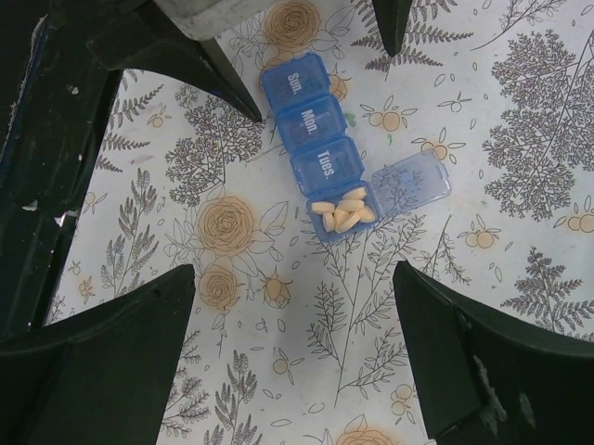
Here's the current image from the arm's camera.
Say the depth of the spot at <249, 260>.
~9.4 inches
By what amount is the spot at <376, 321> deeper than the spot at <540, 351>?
~6.4 inches
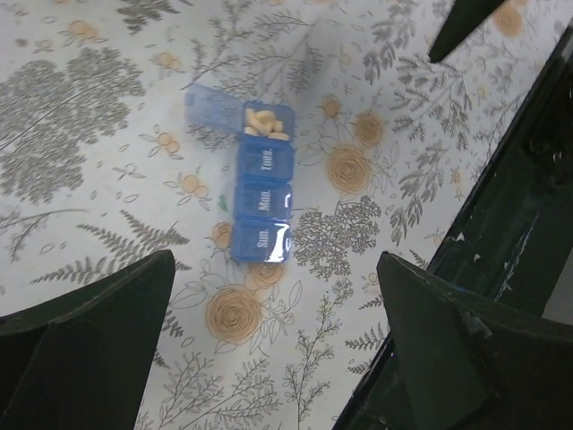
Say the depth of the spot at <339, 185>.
~11.3 inches
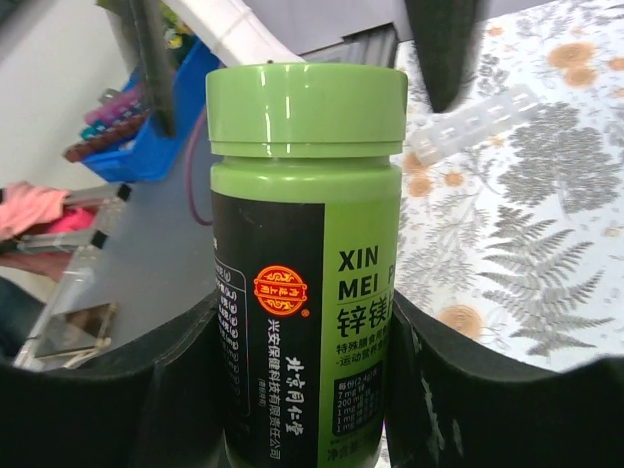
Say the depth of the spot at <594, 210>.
~14.4 inches
